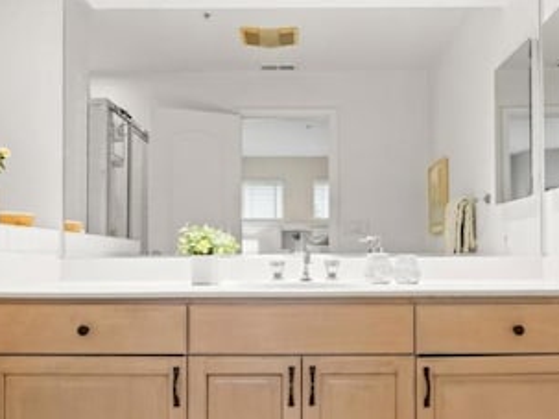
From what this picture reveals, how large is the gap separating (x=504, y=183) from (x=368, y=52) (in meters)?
0.70

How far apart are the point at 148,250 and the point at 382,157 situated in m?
0.94

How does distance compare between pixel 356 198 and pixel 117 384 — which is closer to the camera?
pixel 117 384

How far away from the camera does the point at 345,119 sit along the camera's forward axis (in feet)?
9.30

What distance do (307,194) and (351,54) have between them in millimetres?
548

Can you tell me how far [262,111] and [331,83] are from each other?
27 cm

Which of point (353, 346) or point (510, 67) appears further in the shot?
point (510, 67)

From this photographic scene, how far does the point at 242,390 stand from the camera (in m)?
2.22

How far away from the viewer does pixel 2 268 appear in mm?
2396

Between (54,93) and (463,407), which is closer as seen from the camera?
(463,407)

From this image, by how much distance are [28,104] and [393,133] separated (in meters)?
1.35

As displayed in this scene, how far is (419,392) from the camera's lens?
2206 millimetres

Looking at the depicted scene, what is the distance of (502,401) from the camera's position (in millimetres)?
2201

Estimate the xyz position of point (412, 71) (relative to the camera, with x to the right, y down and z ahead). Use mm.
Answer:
(491, -507, 2836)

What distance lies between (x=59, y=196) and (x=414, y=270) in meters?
1.32

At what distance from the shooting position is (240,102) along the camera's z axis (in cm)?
285

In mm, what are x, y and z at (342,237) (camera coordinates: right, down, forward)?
(231, 103, 2789)

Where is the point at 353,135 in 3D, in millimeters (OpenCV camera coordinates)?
(274, -270, 2831)

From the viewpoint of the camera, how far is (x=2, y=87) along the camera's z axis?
288cm

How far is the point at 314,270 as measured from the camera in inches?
111

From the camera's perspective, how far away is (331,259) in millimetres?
2766
